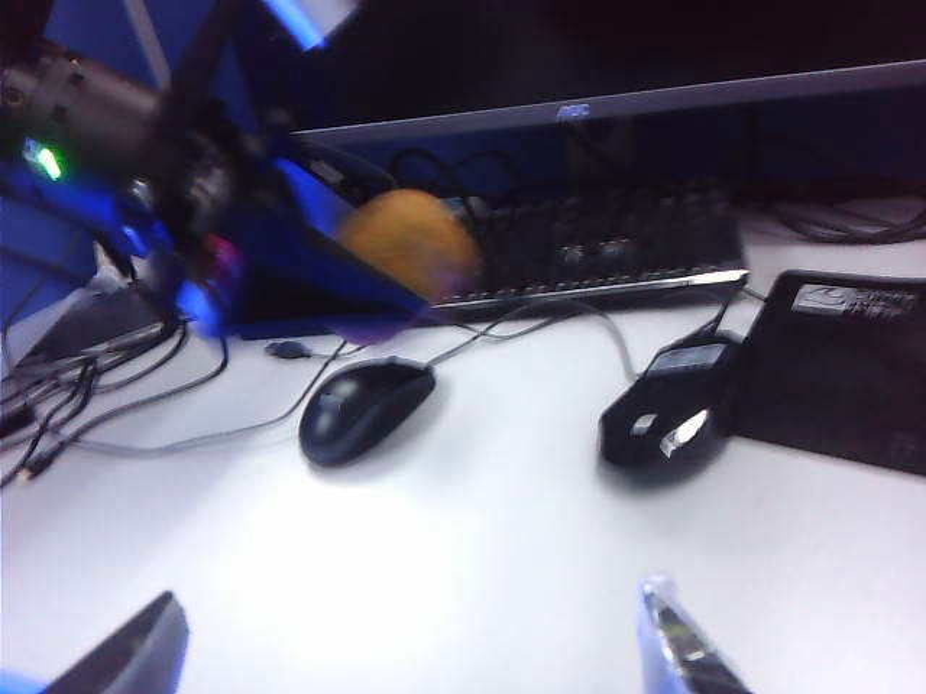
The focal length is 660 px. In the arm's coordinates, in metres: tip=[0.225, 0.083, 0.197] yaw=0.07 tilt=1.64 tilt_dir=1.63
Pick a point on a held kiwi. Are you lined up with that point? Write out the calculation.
Held kiwi: at (413, 239)
Spot straight below the gripper: below the picture
Gap right in the picture ≈ -0.022 m
Gap up in the picture ≈ 0.199 m
Picture right, in the arm's axes = (cos(yaw), sin(yaw)) = (cos(0.07), sin(0.07)) = (0.998, 0.070)
Picture up, in the arm's axes = (-sin(yaw), cos(yaw)) = (-0.070, 0.998)
Move = gap right × picture right + gap up × picture up = -0.022 × (0.998, 0.070) + 0.199 × (-0.070, 0.998) = (-0.036, 0.197) m
New position = tip + move = (0.225, 0.083) + (-0.036, 0.197) = (0.189, 0.280) m
Distance to move = √((-0.036)² + 0.197²) = 0.200 m
Lined up (within 0.02 m)? 0.200 ≥ 0.02, so no
